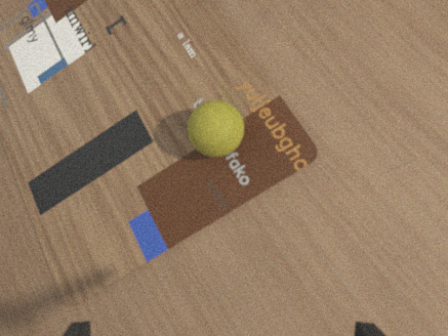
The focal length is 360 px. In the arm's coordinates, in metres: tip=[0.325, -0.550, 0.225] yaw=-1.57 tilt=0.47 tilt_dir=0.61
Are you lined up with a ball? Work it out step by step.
Ball: pixel (215, 128)
Spot straight below the gripper: (265, 282)
Gap right in the image ≈ -0.027 m
Gap up in the image ≈ 0.106 m
Image right, in the arm's axes = (cos(yaw), sin(yaw)) = (cos(-1.57), sin(-1.57)) = (0.001, -1.000)
Image up, in the arm's axes = (-sin(yaw), cos(yaw)) = (1.000, 0.001)
Move = gap right × image right + gap up × image up = -0.027 × (0.001, -1.000) + 0.106 × (1.000, 0.001) = (0.106, 0.027) m
New position = tip + move = (0.325, -0.550) + (0.106, 0.027) = (0.431, -0.523) m
Distance to move = √(0.106² + 0.027²) = 0.109 m
Lined up (within 0.02 m)? 0.109 ≥ 0.02, so no
